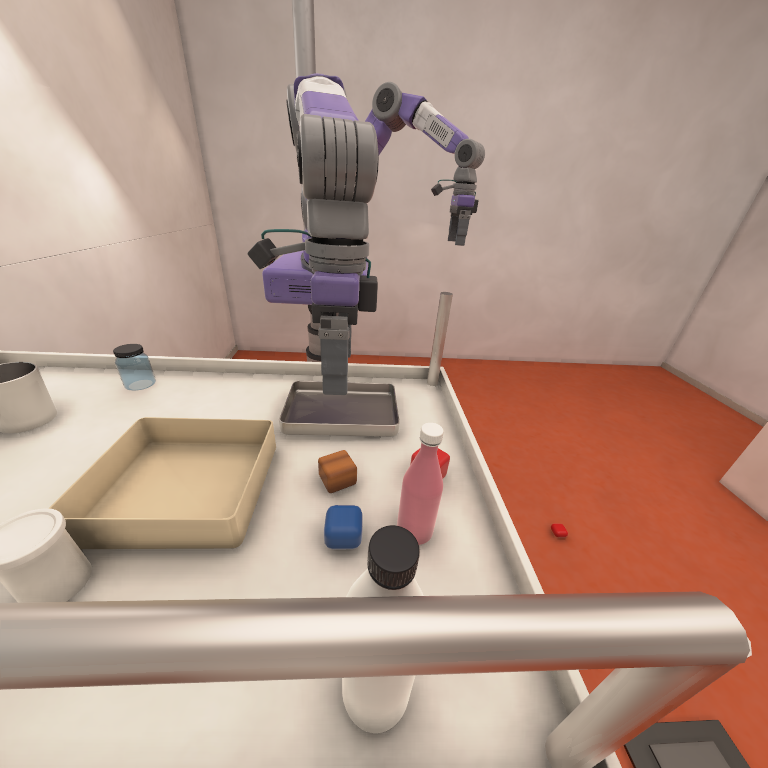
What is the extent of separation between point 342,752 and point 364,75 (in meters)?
2.656

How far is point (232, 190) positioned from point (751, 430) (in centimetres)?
379.9

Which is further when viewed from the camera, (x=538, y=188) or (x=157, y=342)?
(x=538, y=188)

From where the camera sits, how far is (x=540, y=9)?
179.1 centimetres

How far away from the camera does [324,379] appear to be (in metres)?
0.376

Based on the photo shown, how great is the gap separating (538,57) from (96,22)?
215.6 centimetres

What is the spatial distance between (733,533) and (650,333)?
191.7 centimetres

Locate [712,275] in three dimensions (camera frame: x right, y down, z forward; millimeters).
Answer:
(2609, -862, 2586)

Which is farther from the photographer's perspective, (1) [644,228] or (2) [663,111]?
(1) [644,228]

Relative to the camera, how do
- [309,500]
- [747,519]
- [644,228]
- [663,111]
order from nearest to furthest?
[309,500] → [747,519] → [663,111] → [644,228]

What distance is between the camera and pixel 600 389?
253.4 cm

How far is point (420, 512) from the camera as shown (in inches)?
15.99

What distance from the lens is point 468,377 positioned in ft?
8.411

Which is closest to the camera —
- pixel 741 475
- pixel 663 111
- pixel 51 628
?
pixel 51 628

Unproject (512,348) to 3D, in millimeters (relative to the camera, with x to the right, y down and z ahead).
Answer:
(1117, -309, 2831)

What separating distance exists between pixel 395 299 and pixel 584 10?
74.51 inches

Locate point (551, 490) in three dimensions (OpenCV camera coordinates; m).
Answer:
(0.822, 0.523, 1.598)

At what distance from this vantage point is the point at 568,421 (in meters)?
2.125

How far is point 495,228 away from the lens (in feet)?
7.677

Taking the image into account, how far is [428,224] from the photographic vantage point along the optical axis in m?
2.306

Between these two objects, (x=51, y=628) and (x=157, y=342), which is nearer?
(x=51, y=628)

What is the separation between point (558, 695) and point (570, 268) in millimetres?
2799

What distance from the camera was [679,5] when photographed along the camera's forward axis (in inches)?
71.23
